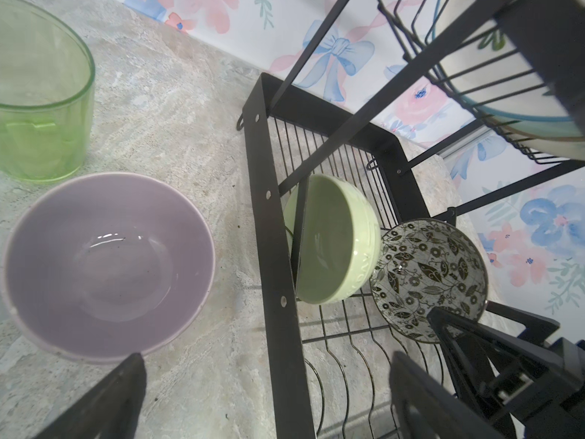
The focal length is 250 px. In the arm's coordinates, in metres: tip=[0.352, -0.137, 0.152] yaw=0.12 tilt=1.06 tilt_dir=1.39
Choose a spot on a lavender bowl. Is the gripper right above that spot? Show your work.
Lavender bowl: pixel (106, 264)
Spot straight below the gripper: (182, 372)
Error right in the picture ~ -0.072 m
Error up in the picture ~ 0.069 m
Picture right, in the arm's axes = (cos(yaw), sin(yaw)) = (cos(0.12), sin(0.12)) = (0.993, 0.120)
Picture up, in the arm's axes = (-sin(yaw), cos(yaw)) = (-0.120, 0.993)
Move = error right * picture right + error up * picture up = -0.072 * (0.993, 0.120) + 0.069 * (-0.120, 0.993) = (-0.080, 0.060) m
New position = tip + move = (0.352, -0.137) + (-0.080, 0.060) = (0.272, -0.077) m
Length of the move = sqrt((-0.080)**2 + 0.060**2) = 0.100 m
Lined up (within 0.02 m)? 0.100 >= 0.02, so no
